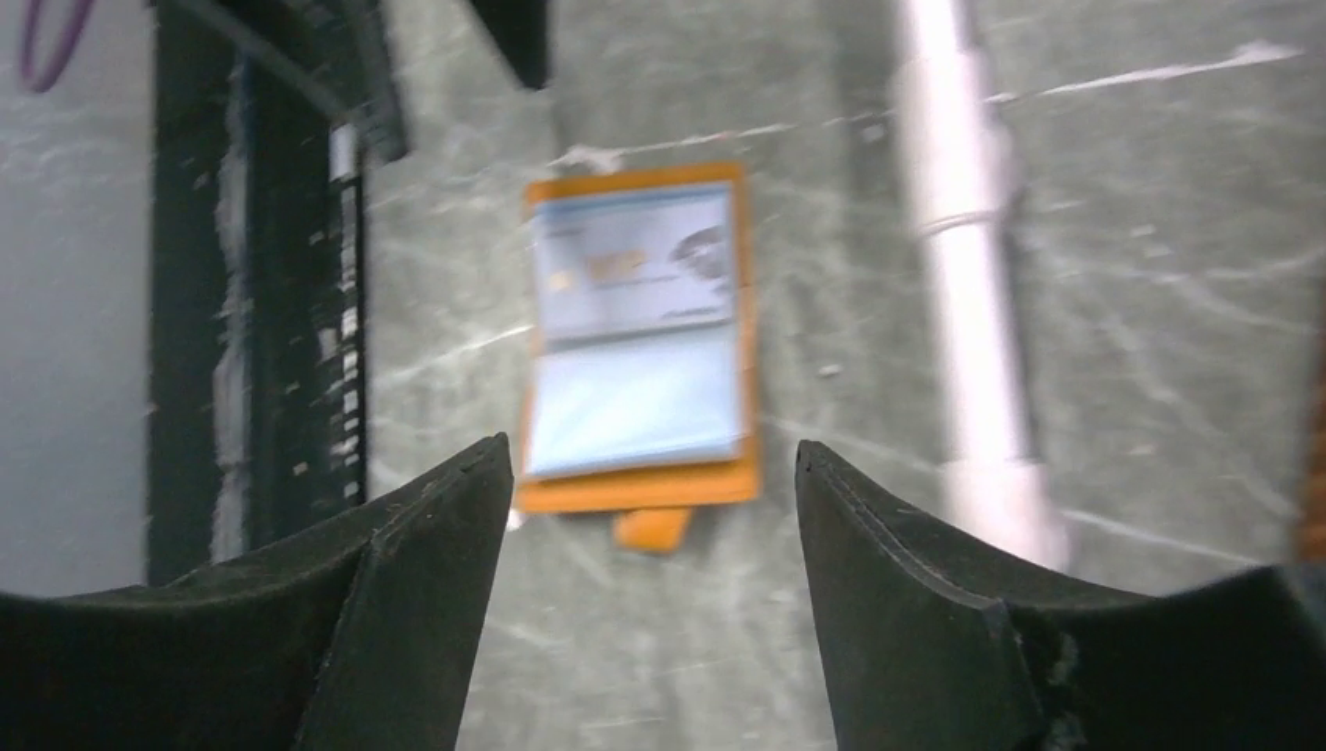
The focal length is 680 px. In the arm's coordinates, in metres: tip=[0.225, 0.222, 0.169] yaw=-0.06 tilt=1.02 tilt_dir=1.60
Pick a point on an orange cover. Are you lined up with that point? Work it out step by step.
Orange cover: pixel (674, 485)
Spot straight below the gripper: (708, 462)
Error right in the picture ≈ -0.014 m
Error up in the picture ≈ -0.009 m
Picture right, in the arm's axes = (cos(yaw), sin(yaw)) = (cos(-0.06), sin(-0.06)) = (0.998, -0.060)
Picture up, in the arm's axes = (-sin(yaw), cos(yaw)) = (0.060, 0.998)
Move = error right × picture right + error up × picture up = -0.014 × (0.998, -0.060) + (-0.009) × (0.060, 0.998) = (-0.015, -0.008) m
New position = tip + move = (0.225, 0.222) + (-0.015, -0.008) = (0.210, 0.214) m
Distance to move = √((-0.015)² + (-0.008)²) = 0.017 m
Lined up (within 0.02 m)? 0.017 < 0.02, so yes
